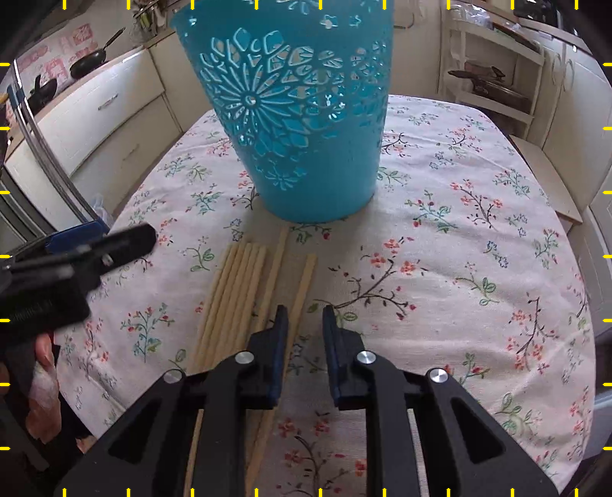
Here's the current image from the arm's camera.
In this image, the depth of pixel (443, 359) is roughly 10.1 centimeters.
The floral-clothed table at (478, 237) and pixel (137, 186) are 143.1 centimeters apart.
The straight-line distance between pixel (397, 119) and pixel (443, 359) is 26.9 centimeters.
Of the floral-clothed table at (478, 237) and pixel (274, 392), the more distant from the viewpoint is the floral-clothed table at (478, 237).
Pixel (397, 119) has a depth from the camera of 24.3 centimeters.
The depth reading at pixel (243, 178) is 21.5 centimeters.
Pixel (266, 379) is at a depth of 7.1 centimeters.
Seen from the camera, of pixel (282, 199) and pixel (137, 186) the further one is pixel (137, 186).
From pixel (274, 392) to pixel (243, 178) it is 19.7 centimeters.
